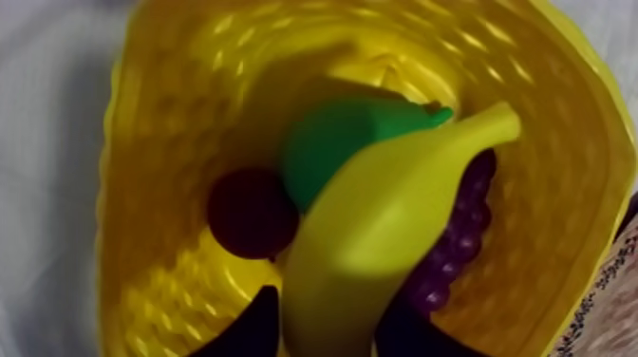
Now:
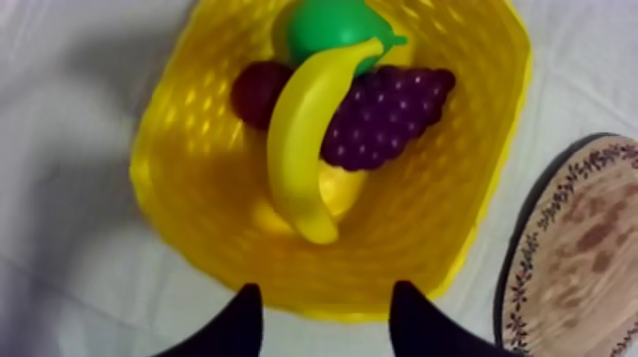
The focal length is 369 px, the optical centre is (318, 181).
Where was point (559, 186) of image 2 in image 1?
[627, 242]
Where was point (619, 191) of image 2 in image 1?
out of view
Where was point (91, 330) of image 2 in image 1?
out of view
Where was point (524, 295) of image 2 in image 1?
[571, 349]
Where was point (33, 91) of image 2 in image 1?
[14, 186]
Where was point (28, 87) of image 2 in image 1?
[9, 181]
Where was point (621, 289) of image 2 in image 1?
out of view
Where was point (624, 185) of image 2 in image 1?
out of view
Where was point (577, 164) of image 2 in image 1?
out of view
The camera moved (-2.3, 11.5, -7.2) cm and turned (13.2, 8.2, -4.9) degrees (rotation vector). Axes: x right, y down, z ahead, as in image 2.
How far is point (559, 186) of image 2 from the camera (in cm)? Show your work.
In image 1: (627, 242)
Lens distortion: too large to triangulate
Depth by eye ≈ 30.0 cm
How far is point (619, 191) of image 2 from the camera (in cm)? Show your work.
In image 1: out of view, so can't triangulate
Depth by eye ≈ 31.1 cm
